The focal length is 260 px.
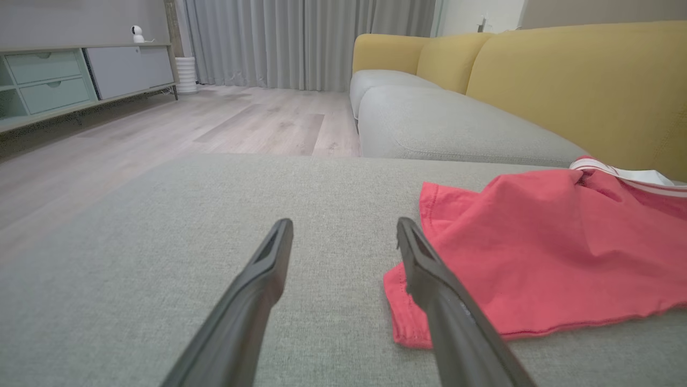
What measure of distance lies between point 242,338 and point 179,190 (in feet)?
1.04

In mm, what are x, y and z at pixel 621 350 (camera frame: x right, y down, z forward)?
(186, 97, 164)

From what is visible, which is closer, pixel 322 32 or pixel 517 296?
pixel 517 296

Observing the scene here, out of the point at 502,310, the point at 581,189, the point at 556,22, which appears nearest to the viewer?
the point at 502,310

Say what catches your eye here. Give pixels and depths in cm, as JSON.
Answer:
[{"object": "shirt", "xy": [536, 248], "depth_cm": 22.0}]

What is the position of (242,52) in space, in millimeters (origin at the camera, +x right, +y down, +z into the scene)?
(-1249, -1916, 3231)

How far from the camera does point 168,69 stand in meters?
2.35

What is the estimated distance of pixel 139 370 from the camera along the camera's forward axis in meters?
0.15

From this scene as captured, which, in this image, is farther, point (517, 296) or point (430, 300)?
point (517, 296)

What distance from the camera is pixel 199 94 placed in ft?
9.18

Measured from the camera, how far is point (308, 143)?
162.7cm

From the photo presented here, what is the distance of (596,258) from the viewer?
0.21 metres

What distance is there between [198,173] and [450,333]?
1.275 ft

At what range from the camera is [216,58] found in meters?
3.26

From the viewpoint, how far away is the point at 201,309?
0.18 meters

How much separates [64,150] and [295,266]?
6.114 ft

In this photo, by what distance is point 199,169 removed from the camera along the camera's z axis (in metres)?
0.38

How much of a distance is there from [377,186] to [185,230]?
21.7cm
